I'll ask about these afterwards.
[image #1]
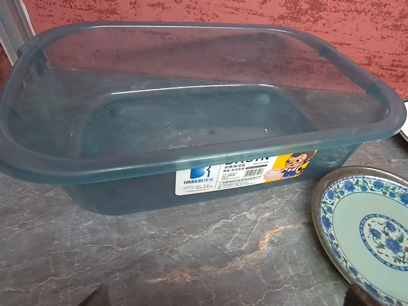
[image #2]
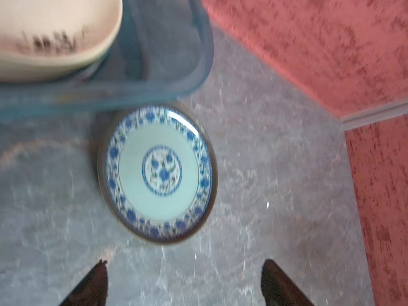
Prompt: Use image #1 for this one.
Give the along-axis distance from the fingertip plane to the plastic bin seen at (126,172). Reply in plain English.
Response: The plastic bin seen at (126,172) is 6.6 centimetres ahead.

